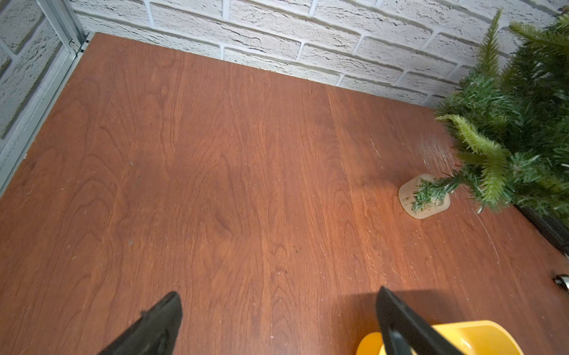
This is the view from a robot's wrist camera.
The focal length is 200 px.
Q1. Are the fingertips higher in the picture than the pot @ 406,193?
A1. no

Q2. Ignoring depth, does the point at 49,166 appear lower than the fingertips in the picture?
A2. no

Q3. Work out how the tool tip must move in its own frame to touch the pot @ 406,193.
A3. right by 258 mm, down by 114 mm and forward by 292 mm

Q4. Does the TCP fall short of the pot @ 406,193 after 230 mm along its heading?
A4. yes

